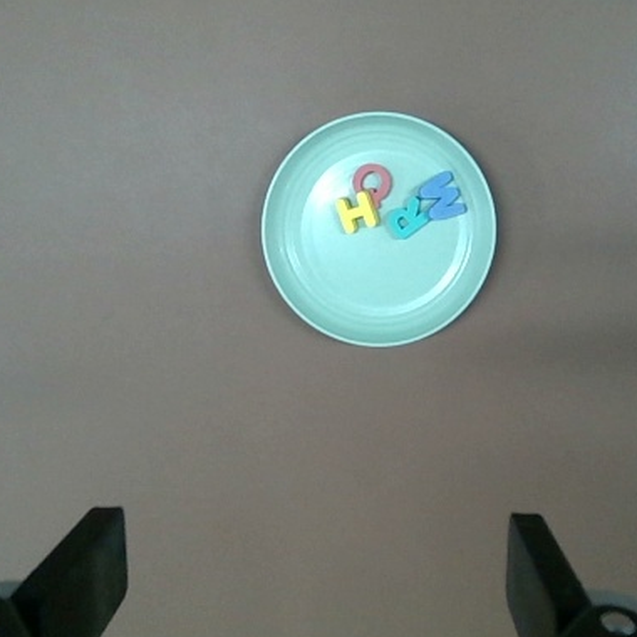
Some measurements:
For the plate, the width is twenty centimetres.
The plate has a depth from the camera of fifty-eight centimetres.
